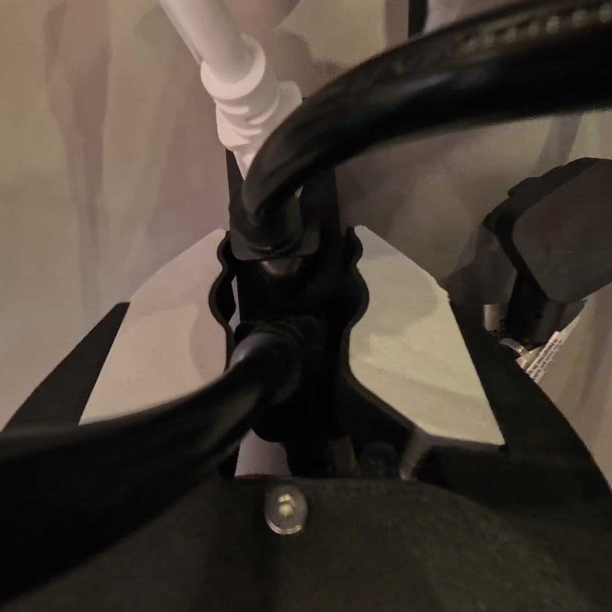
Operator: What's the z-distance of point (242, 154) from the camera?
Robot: 0.087 metres
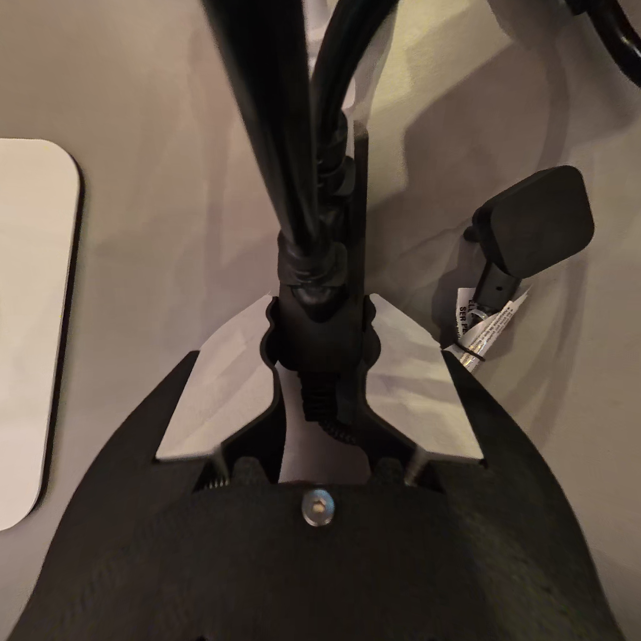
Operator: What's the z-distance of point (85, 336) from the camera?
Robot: 0.157 metres
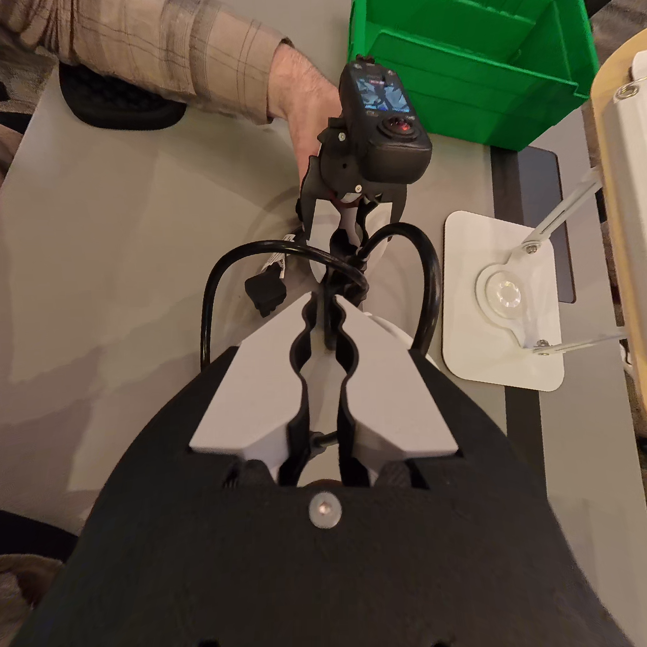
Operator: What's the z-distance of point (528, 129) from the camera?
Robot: 0.379 metres
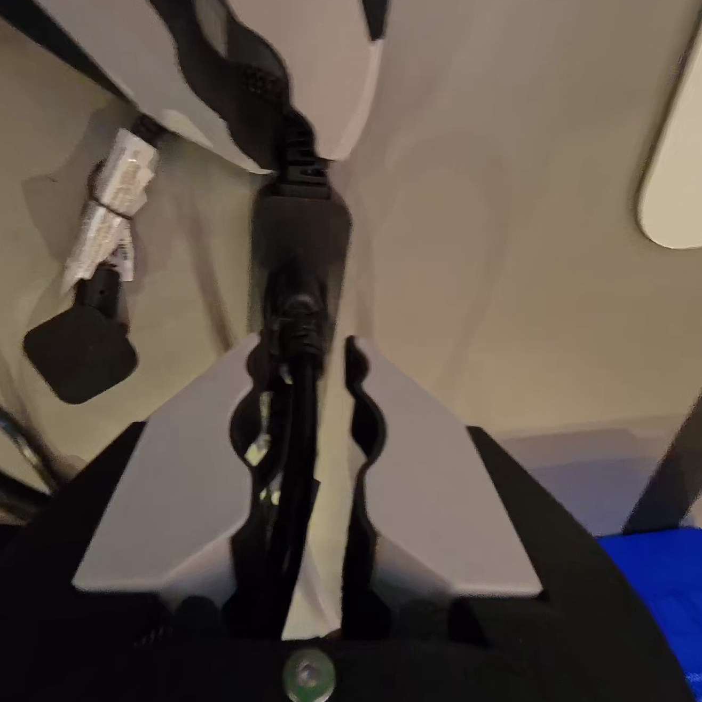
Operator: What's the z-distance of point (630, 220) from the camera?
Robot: 0.214 metres
